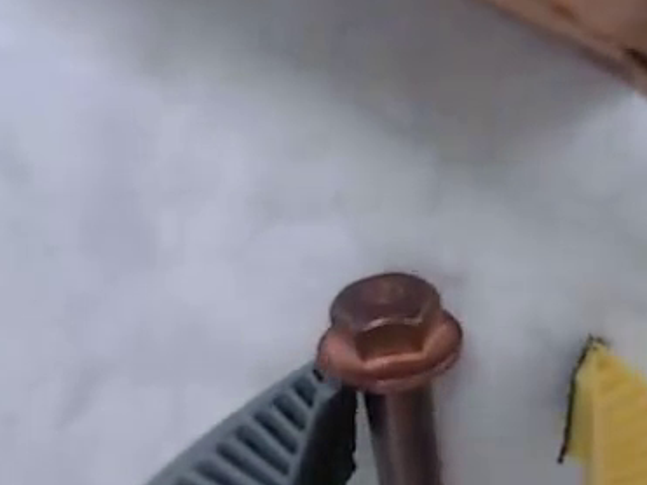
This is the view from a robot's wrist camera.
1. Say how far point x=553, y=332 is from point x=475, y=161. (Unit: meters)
0.030 metres
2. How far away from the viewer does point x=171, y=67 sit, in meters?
0.116 metres
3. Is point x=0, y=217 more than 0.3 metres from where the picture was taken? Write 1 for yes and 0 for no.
0
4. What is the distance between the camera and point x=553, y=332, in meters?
0.120 metres
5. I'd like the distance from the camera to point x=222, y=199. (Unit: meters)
0.121 metres
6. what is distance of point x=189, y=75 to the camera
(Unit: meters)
0.116 metres
